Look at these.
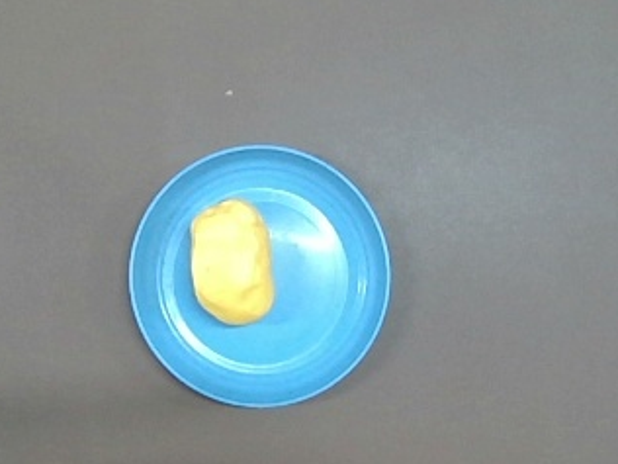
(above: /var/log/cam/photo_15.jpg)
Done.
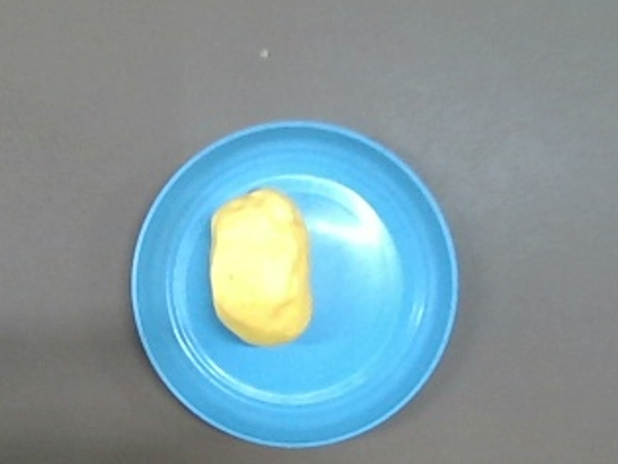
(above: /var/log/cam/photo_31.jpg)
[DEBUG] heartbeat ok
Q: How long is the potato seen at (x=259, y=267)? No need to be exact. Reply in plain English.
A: 90 millimeters or so.
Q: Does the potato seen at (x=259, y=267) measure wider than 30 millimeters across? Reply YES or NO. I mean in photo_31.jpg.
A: YES.
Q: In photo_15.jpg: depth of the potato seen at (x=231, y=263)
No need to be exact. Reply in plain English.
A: It's about 540 millimeters away.
